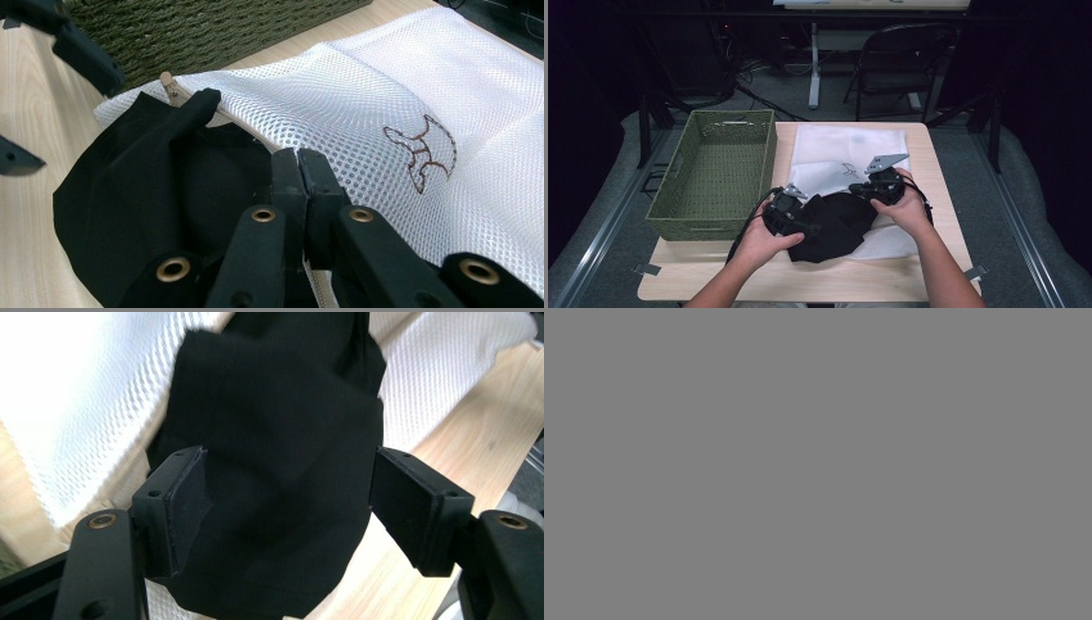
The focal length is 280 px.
Check: the surface at (381, 504) nearer than 7 cm to camera? (yes/no)
no

Find the distance between the surface at (388, 453) and the camera.
about 10.1 cm

The surface at (494, 392) nearer to the lens than the surface at (447, 565)? (yes/no)
no

